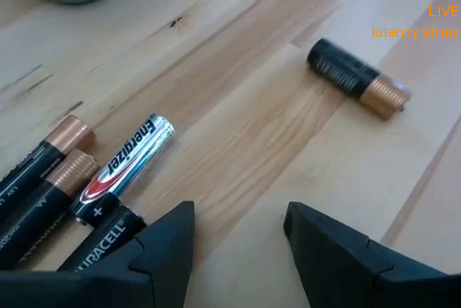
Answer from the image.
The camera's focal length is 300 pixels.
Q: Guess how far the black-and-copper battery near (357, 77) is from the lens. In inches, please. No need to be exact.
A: The distance from the camera to the black-and-copper battery near (357, 77) is 5in.
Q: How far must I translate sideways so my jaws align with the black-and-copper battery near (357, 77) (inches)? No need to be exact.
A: To be in line with the black-and-copper battery near (357, 77), the fingertips should slide 2in to the right.
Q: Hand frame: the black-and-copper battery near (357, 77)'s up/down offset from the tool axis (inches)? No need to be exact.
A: In the gripper frame, the vertical correction needed to align with the black-and-copper battery near (357, 77) is 2in up.
